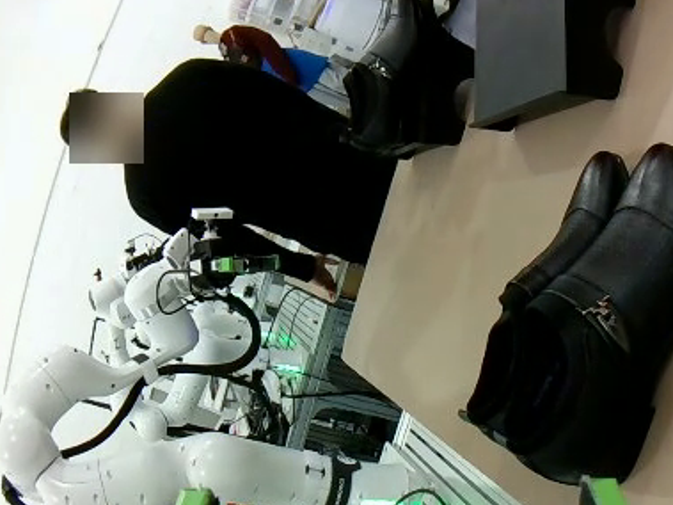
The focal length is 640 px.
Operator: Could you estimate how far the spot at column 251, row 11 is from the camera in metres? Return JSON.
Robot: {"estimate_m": 4.34}
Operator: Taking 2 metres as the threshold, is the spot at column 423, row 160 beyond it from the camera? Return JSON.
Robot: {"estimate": false}
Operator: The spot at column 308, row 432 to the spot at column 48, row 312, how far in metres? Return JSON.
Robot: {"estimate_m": 2.75}
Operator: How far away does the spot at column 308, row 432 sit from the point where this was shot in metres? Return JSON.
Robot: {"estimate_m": 2.18}
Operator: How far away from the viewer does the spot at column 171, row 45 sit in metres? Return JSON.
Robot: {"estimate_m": 4.24}
